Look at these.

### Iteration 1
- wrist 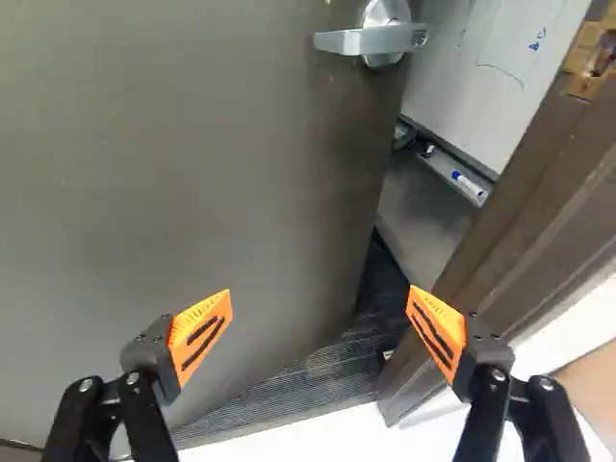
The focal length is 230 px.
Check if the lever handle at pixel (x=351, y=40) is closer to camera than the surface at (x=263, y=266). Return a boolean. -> true
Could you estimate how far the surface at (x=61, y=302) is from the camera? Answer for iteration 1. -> 31.5 cm

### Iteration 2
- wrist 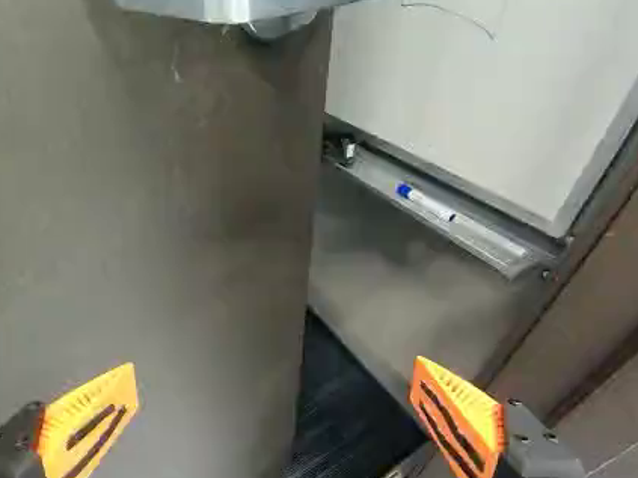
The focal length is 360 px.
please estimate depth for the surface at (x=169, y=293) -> 26.3 cm
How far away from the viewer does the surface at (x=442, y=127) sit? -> 65.0 cm
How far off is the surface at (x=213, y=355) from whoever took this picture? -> 34.9 cm
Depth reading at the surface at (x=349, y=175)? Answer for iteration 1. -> 46.3 cm
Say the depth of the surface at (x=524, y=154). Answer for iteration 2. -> 56.2 cm
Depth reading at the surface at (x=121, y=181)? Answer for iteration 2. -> 19.8 cm
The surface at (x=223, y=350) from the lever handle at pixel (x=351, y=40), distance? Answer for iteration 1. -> 69.0 cm
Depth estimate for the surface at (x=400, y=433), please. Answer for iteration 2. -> 101.2 cm
